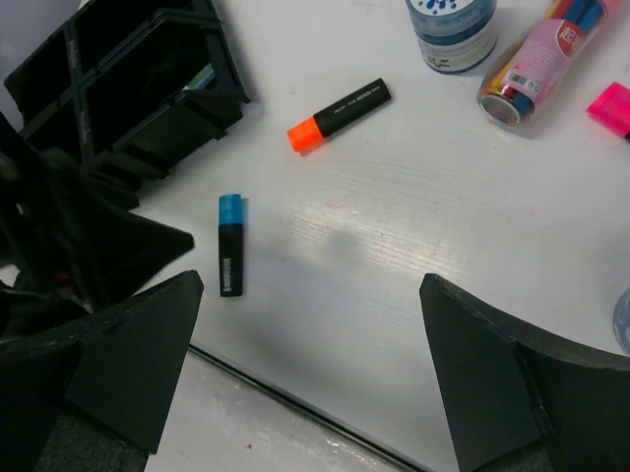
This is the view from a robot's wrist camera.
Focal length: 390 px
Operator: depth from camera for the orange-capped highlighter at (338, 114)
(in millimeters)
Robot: ~360 mm
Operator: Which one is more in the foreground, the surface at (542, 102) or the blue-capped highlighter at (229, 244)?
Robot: the surface at (542, 102)
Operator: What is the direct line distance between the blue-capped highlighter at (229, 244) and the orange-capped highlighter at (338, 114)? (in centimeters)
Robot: ~16.4 cm
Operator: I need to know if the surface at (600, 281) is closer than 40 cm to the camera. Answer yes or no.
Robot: yes
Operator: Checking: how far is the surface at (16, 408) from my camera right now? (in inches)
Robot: ~2.5 in
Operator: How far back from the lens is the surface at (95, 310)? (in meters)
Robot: ~0.224 m
